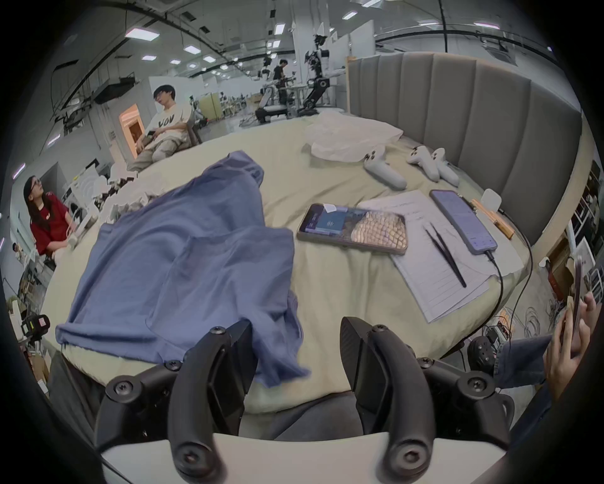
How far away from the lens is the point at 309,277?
0.681 ft

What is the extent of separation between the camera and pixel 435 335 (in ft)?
0.45

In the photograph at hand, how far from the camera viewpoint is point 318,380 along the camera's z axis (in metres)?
0.13

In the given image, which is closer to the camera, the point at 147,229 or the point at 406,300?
the point at 406,300

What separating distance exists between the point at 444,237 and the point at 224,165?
1.538ft

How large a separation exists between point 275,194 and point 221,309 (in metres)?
0.24

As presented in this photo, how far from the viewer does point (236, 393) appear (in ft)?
0.21

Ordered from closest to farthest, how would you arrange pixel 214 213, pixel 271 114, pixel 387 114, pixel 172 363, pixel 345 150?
pixel 172 363
pixel 214 213
pixel 345 150
pixel 387 114
pixel 271 114

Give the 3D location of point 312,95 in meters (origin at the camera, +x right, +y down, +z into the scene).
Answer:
(0.145, -2.078, 1.988)

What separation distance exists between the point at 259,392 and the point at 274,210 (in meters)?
0.26

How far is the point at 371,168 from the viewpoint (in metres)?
0.35

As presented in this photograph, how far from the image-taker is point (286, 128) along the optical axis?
2.356 ft

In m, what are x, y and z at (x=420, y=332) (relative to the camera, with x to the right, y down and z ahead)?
(0.122, 0.093, 0.144)

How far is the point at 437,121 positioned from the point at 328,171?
1.387 feet

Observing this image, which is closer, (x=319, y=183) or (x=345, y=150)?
(x=319, y=183)

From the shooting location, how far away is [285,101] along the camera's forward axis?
3.18 m

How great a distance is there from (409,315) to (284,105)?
14.366ft

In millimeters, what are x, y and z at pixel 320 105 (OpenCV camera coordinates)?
(281, -2097, 2216)

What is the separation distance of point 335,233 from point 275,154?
364 millimetres

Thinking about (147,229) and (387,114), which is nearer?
(147,229)

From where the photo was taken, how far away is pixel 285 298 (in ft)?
0.56

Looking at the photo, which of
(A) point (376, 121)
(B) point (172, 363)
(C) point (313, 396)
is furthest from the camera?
(A) point (376, 121)

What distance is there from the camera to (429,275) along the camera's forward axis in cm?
18.6
